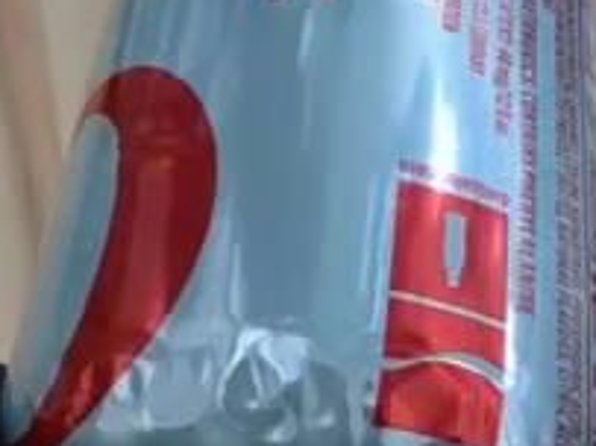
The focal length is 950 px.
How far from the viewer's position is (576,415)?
0.292ft

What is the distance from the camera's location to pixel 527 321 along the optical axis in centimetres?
8.9

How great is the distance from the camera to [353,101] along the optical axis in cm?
9.2

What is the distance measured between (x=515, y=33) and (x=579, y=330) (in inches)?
1.22

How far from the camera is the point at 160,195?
3.59 inches

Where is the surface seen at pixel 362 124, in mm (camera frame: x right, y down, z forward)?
(6, -9, 91)

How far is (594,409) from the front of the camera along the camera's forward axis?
0.300ft

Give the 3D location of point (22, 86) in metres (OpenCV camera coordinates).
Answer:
(-0.123, -0.061, 0.414)

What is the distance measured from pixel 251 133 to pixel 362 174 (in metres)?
0.011

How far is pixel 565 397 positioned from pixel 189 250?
0.037 meters

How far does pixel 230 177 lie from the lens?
0.295 feet

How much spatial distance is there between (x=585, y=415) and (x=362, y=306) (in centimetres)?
2.4

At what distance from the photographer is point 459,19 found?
0.098 meters

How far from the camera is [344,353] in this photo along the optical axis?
3.24 inches

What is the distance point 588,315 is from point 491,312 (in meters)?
0.014

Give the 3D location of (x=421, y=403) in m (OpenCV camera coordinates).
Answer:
(0.010, 0.015, 0.082)

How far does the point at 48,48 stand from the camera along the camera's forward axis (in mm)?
421

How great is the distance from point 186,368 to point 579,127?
50 mm
